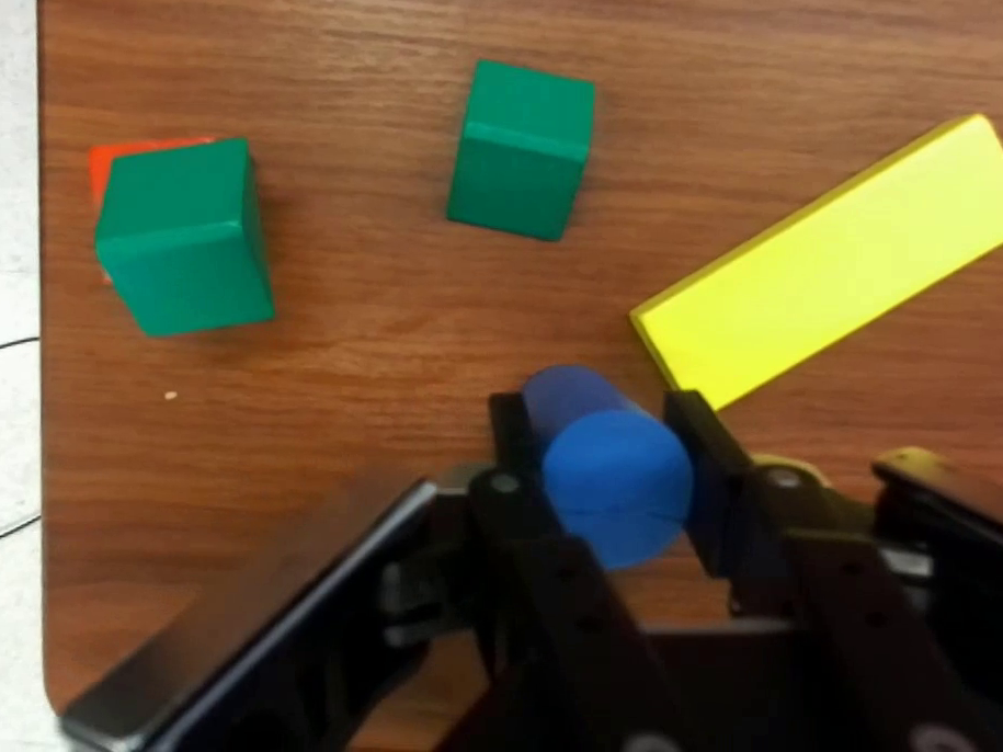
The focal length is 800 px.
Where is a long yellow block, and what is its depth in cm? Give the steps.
Pixel: (935, 205)
Edges: (803, 209), (869, 320)
Size in pixels = √((869 - 803)² + (320 - 209)²) = 129 px
True size ≈ 3.2 cm
Distance from the camera = focal length · true size / size in pixels = 800 · 3.2 / 129 = 19.8 cm
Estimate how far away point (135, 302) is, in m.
0.176
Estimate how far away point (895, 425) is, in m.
0.218
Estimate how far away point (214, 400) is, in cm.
22.1
